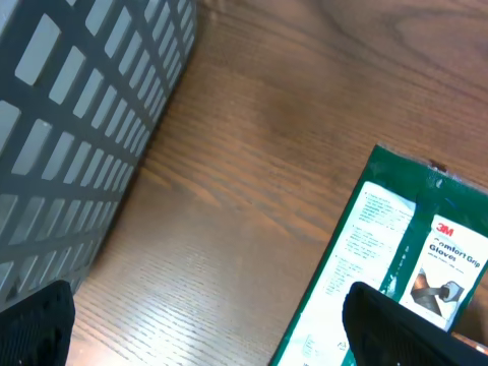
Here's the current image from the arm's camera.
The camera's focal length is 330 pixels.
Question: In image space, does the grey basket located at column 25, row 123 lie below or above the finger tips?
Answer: above

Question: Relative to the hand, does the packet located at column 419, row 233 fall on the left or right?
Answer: right

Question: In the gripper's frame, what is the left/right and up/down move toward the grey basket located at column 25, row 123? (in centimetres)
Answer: left by 7.2 centimetres; up by 3.6 centimetres

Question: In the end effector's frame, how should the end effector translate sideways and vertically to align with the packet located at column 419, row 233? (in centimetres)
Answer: right by 20.2 centimetres; down by 10.6 centimetres

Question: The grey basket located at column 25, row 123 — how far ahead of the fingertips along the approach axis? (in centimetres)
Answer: 5.9 centimetres

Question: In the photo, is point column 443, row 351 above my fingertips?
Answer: no

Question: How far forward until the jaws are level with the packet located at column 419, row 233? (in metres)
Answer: 0.187 metres

